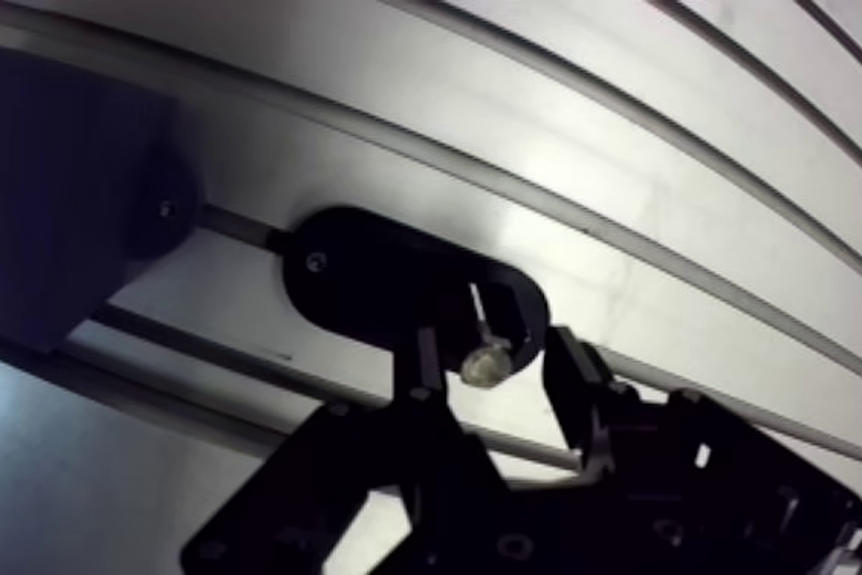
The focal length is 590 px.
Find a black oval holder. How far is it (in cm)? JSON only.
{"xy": [358, 268], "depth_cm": 20.5}
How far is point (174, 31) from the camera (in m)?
0.186
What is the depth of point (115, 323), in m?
0.216
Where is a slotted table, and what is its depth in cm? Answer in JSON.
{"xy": [662, 198], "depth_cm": 22.3}
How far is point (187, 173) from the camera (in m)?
0.192
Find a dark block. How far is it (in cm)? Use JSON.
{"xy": [37, 198], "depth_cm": 13.1}
